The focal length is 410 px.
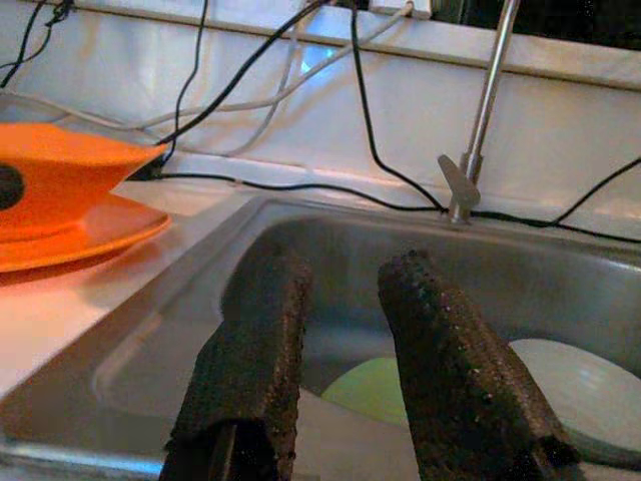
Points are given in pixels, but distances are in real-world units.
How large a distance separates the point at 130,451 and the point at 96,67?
58.3 cm

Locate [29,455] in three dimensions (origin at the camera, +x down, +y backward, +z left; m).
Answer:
(0.059, -0.107, 0.078)

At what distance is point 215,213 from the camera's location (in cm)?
41.9

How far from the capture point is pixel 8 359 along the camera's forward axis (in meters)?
0.151

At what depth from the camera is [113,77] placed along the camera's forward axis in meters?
0.549

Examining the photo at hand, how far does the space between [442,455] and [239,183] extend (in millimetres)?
516

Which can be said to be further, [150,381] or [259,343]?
[150,381]

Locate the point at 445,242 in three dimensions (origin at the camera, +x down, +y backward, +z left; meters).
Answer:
(0.007, -0.500, -0.156)

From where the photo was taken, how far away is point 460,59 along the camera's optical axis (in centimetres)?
51.3

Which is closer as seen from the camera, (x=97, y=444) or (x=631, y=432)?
(x=97, y=444)

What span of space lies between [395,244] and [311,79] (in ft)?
0.798

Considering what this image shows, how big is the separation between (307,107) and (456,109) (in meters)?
0.201

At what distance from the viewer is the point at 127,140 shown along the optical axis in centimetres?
56.0

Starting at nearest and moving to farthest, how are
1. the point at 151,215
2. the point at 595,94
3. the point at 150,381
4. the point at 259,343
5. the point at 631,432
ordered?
1. the point at 259,343
2. the point at 150,381
3. the point at 151,215
4. the point at 631,432
5. the point at 595,94

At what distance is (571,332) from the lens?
50.5 cm

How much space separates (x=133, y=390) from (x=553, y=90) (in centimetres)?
60.6

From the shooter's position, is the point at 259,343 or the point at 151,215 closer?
the point at 259,343

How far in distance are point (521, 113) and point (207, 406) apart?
0.603m

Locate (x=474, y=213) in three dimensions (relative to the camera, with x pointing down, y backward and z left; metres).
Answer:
(-0.032, -0.571, -0.220)

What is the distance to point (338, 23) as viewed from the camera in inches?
19.71

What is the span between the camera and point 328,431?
0.129m

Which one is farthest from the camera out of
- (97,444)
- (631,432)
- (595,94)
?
(595,94)

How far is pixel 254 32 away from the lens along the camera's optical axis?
0.517 m
